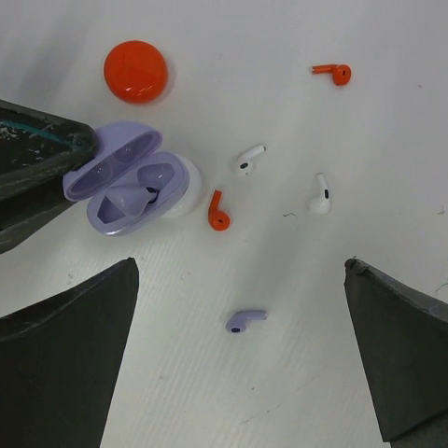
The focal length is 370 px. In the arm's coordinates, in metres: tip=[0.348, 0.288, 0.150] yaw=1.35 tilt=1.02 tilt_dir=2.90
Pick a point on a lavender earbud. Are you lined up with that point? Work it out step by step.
Lavender earbud: at (236, 326)
Spot straight below the gripper: (237, 269)
Gap right in the picture ≈ -0.001 m
Gap up in the picture ≈ -0.042 m
Picture right, in the arm's axes = (cos(yaw), sin(yaw)) = (cos(1.35), sin(1.35)) = (0.219, 0.976)
Picture up, in the arm's axes = (-sin(yaw), cos(yaw)) = (-0.976, 0.219)
Move = gap right × picture right + gap up × picture up = -0.001 × (0.219, 0.976) + (-0.042) × (-0.976, 0.219) = (0.041, -0.010) m
New position = tip + move = (0.348, 0.288) + (0.041, -0.010) = (0.389, 0.278) m
Length of the move = √(0.041² + (-0.010)²) = 0.042 m
Lined up (within 0.02 m)? 0.042 ≥ 0.02, so no
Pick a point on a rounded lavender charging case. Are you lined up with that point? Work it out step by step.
Rounded lavender charging case: at (134, 186)
Spot straight below the gripper: (237, 269)
Gap right in the picture ≈ -0.045 m
Gap up in the picture ≈ 0.034 m
Picture right, in the arm's axes = (cos(yaw), sin(yaw)) = (cos(1.35), sin(1.35)) = (0.219, 0.976)
Picture up, in the arm's axes = (-sin(yaw), cos(yaw)) = (-0.976, 0.219)
Move = gap right × picture right + gap up × picture up = -0.045 × (0.219, 0.976) + 0.034 × (-0.976, 0.219) = (-0.043, -0.036) m
New position = tip + move = (0.348, 0.288) + (-0.043, -0.036) = (0.305, 0.252) m
Length of the move = √((-0.043)² + (-0.036)²) = 0.056 m
Lined up (within 0.02 m)? 0.056 ≥ 0.02, so no
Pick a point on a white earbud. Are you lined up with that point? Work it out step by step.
White earbud: at (318, 205)
Spot straight below the gripper: (237, 269)
Gap right in the picture ≈ 0.063 m
Gap up in the picture ≈ 0.048 m
Picture right, in the arm's axes = (cos(yaw), sin(yaw)) = (cos(1.35), sin(1.35)) = (0.219, 0.976)
Picture up, in the arm's axes = (-sin(yaw), cos(yaw)) = (-0.976, 0.219)
Move = gap right × picture right + gap up × picture up = 0.063 × (0.219, 0.976) + 0.048 × (-0.976, 0.219) = (-0.033, 0.072) m
New position = tip + move = (0.348, 0.288) + (-0.033, 0.072) = (0.315, 0.360) m
Length of the move = √((-0.033)² + 0.072²) = 0.079 m
Lined up (within 0.02 m)? 0.079 ≥ 0.02, so no
